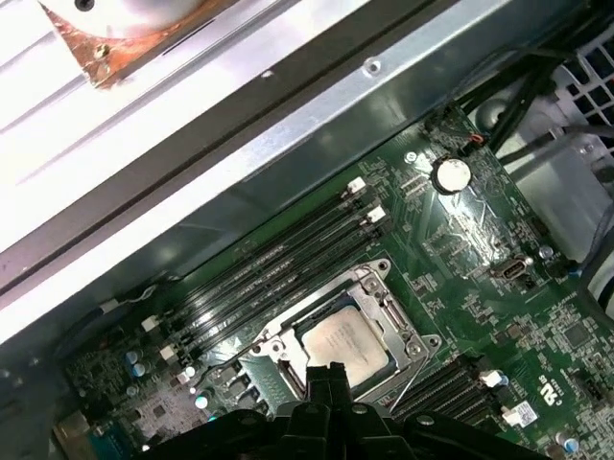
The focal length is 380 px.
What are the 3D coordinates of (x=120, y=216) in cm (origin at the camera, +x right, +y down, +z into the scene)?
(-4.4, -0.4, 9.1)

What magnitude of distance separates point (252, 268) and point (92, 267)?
0.15 m

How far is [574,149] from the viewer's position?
246 mm

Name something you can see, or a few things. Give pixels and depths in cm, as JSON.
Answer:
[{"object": "cpu", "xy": [345, 343], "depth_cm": 22.7}]

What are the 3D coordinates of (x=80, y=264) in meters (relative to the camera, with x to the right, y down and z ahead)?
(-0.054, 0.008, 0.091)

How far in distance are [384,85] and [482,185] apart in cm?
17.0

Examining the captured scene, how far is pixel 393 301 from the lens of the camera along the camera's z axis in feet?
0.75

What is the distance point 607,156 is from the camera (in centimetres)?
23.8

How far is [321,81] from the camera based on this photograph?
8.9 cm

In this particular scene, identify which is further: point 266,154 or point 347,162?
point 347,162

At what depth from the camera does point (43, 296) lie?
0.09 meters

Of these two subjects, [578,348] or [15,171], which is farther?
[15,171]

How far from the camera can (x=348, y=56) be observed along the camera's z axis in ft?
0.29

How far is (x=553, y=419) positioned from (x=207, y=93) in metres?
0.31

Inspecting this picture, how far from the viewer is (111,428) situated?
0.24 meters

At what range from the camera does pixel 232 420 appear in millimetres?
105

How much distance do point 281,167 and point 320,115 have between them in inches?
2.51

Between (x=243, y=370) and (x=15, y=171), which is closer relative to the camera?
(x=243, y=370)
